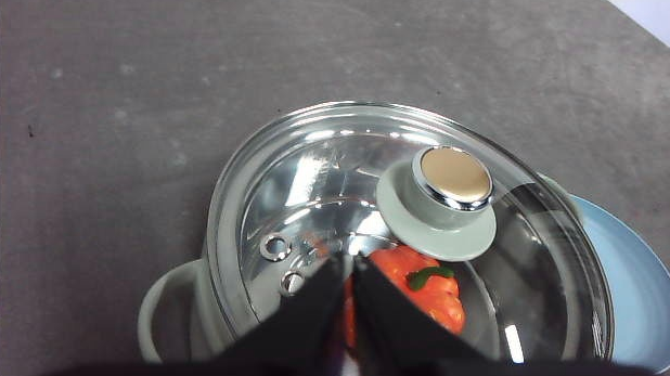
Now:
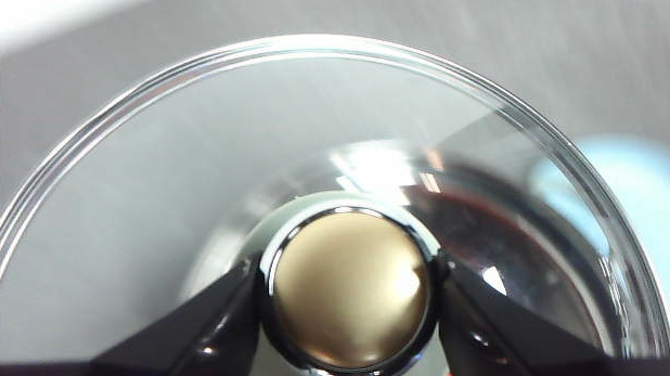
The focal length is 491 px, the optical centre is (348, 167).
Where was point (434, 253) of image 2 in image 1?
moved
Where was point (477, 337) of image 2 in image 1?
on the gripper
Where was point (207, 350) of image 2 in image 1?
on the gripper
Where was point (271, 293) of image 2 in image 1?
moved
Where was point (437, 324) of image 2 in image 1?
on the gripper
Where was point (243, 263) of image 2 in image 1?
on the gripper
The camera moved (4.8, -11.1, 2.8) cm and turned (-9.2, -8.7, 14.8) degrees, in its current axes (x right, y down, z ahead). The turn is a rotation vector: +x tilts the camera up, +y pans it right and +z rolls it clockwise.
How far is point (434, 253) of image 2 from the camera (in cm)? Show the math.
Match in image 1: it moved, so can't triangulate
Estimated depth ≈ 12.3 cm
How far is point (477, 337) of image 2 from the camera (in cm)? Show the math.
Match in image 1: it moves with the camera, so can't triangulate
Estimated depth ≈ 9.5 cm
